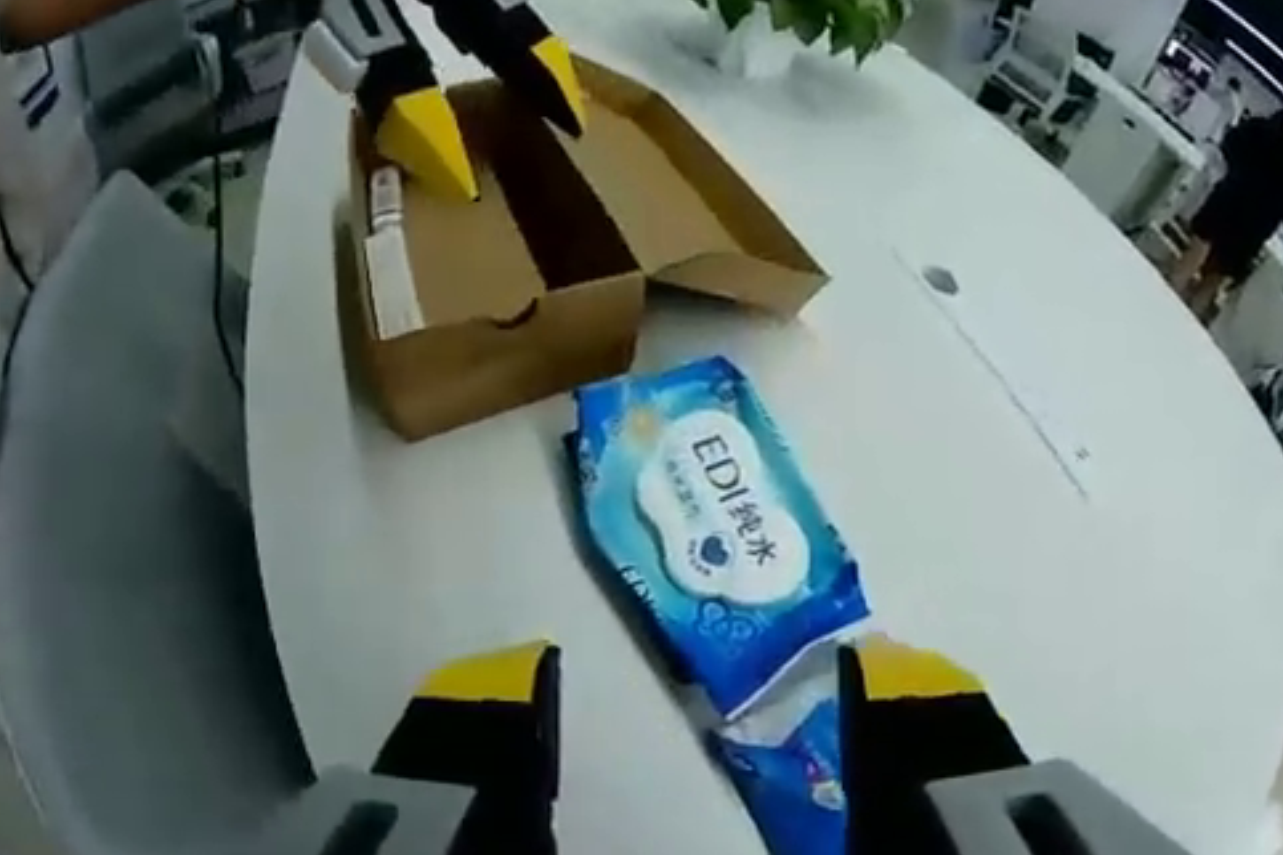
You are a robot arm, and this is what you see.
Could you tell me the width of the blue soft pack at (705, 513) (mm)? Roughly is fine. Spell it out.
one hundred ten millimetres
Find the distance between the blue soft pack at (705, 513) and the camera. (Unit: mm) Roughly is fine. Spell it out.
two hundred eighty-five millimetres
